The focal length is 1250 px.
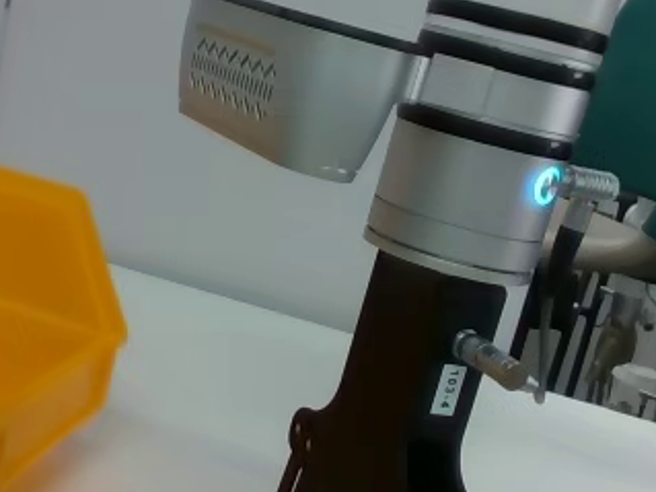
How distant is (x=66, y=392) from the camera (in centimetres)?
52.0

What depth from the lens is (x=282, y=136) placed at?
0.38 m

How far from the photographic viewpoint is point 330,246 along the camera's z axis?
0.88m

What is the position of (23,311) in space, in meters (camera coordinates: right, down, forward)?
(-0.140, 0.030, 0.566)

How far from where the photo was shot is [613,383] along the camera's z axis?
2278 millimetres

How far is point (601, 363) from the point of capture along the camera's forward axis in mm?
2406

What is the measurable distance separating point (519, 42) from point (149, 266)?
0.56 metres

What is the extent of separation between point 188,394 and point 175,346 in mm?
73

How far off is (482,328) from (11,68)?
586 mm

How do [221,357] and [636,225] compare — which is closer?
[221,357]

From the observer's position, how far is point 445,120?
1.248 ft

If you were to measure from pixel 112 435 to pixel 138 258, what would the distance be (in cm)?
30.9

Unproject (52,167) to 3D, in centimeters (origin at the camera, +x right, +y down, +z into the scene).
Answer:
(-20.1, -5.7, 90.1)

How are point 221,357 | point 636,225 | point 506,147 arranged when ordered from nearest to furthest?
point 506,147 → point 221,357 → point 636,225

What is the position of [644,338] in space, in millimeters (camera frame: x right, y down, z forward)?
(578, 171, 2393)

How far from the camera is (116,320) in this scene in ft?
1.87

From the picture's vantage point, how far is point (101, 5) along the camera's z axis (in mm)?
867

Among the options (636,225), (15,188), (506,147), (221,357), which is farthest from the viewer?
(636,225)

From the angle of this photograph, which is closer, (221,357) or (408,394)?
(408,394)

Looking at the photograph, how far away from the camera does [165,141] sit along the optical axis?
0.88 metres

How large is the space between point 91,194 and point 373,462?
540 millimetres

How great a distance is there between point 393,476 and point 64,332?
8.65 inches

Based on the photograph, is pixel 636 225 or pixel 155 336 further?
pixel 636 225
